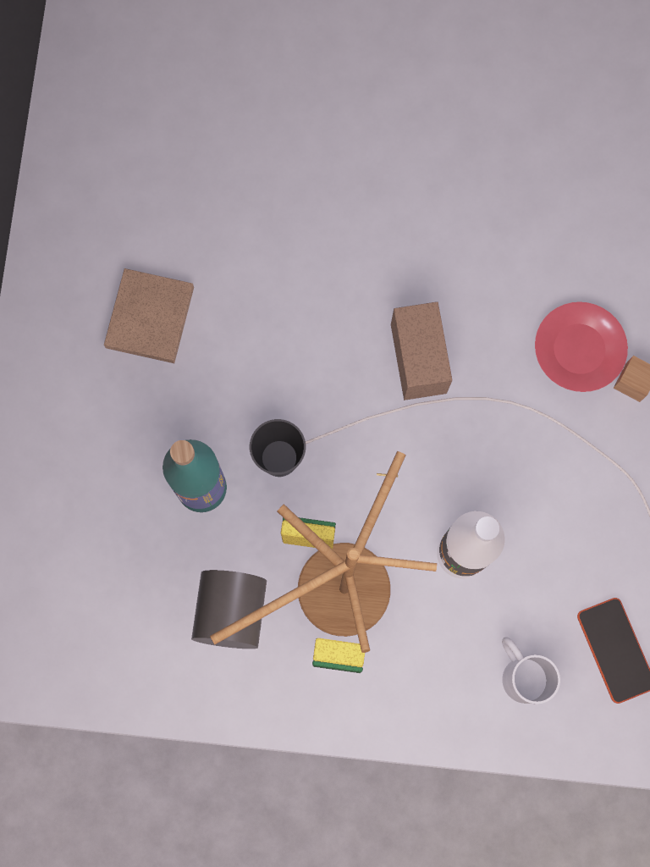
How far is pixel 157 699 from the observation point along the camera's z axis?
1.934 m

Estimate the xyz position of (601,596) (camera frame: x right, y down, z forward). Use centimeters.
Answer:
(41.2, 24.3, 196.8)

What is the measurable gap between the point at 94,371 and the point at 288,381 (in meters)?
0.299

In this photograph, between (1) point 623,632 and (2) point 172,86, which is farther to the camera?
(2) point 172,86

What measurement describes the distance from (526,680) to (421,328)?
0.539 metres

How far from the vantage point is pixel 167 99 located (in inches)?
83.39

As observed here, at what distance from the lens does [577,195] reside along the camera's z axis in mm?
2091

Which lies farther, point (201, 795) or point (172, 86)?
point (201, 795)

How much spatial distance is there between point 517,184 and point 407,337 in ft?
1.128

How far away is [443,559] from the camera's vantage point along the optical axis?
75.37 inches

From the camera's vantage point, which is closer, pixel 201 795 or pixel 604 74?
pixel 604 74

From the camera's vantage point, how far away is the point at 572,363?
6.670 feet

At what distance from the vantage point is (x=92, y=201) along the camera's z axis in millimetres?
2084

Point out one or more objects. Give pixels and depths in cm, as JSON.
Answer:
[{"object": "plate", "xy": [581, 346], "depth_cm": 203.8}, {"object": "cube", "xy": [635, 379], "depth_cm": 198.6}]

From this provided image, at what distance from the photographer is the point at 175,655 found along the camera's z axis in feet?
6.387

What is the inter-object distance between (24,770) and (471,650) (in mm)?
1278

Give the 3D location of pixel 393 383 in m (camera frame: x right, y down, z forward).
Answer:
(0.106, -0.076, 2.029)

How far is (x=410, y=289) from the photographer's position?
2059 mm
